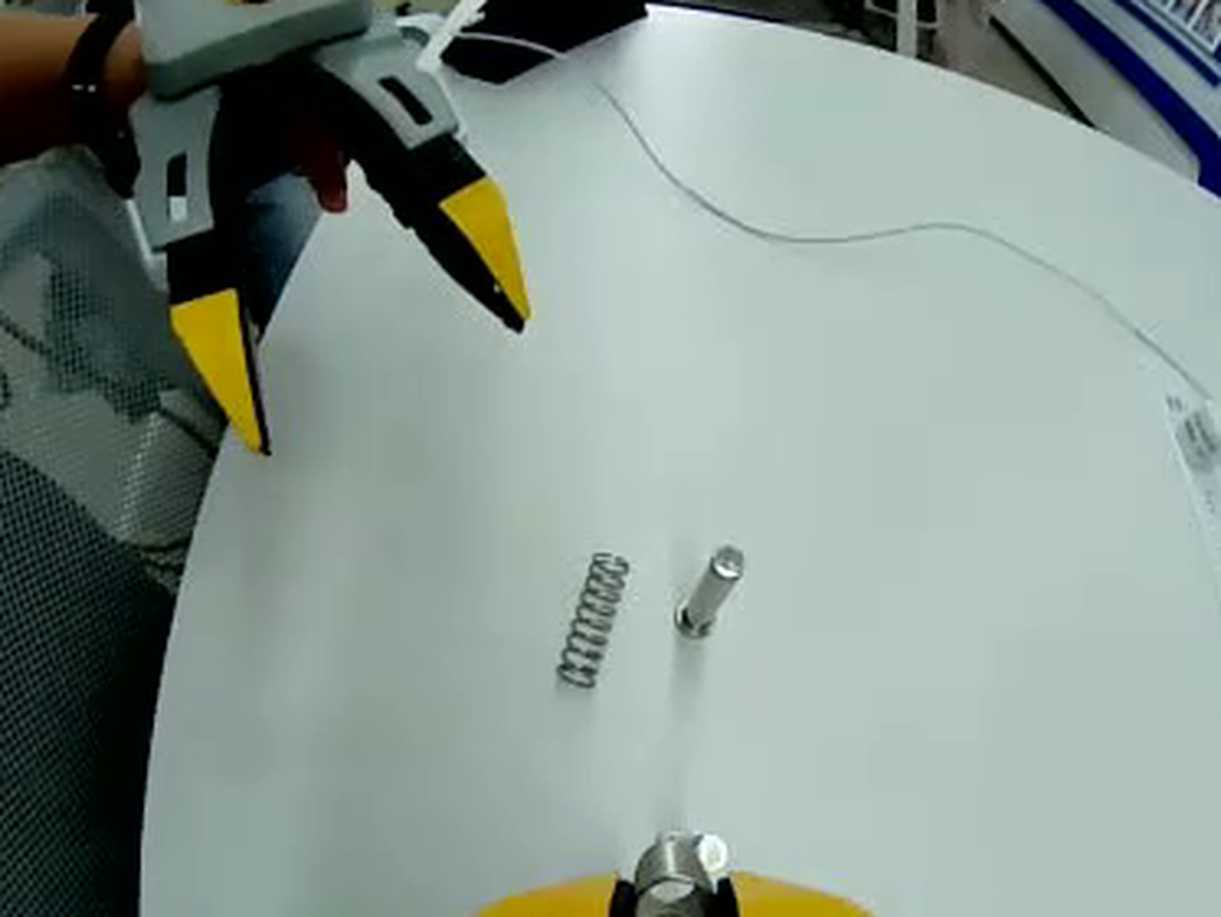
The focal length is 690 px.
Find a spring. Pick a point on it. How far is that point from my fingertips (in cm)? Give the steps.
Where the fingertips would meet: pixel (697, 872), depth ~ 12.5 cm
Spring: pixel (603, 594), depth ~ 26.9 cm
Forward = object depth - fingertip depth = 26.9 - 12.5 = 14.4 cm
Right of the fingertips ~ -3.2 cm
Down from the fingertips ~ -4.7 cm
Total distance = sqrt(forward**2 + right**2 + down**2) = sqrt(14.4**2 + (-3.2)**2 + (-4.7)**2) = 15.5 cm
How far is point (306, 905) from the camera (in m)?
0.205
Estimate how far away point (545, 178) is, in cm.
38.6
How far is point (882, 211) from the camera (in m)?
0.427
